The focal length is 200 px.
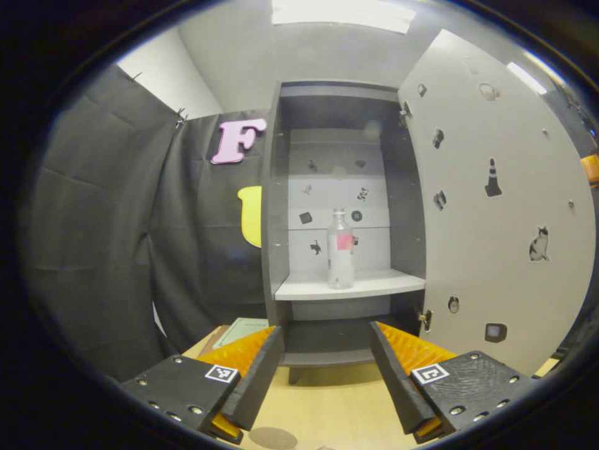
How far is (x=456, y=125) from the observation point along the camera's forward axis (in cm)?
22.9

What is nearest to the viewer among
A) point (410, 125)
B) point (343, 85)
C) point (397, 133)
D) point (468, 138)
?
point (468, 138)

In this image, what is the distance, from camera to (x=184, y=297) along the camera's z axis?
851mm

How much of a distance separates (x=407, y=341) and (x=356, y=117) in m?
0.778

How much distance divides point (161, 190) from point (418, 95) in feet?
4.039

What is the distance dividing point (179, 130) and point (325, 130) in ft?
3.209

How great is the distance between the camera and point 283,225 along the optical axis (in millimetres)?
616

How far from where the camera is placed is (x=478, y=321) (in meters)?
0.176

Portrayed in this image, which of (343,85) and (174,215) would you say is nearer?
(343,85)

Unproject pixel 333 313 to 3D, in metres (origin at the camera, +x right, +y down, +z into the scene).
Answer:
(0.117, 0.374, 0.661)

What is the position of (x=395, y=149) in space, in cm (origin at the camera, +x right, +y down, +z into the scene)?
(32.6, -30.3, 58.7)

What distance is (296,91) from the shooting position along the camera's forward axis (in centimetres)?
47.8

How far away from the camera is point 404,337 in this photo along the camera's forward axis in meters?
0.101

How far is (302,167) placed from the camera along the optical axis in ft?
2.479

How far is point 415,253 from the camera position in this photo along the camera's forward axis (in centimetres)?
48.7

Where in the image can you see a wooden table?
[327,406]

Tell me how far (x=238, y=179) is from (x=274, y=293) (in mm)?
746

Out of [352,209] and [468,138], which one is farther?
[352,209]
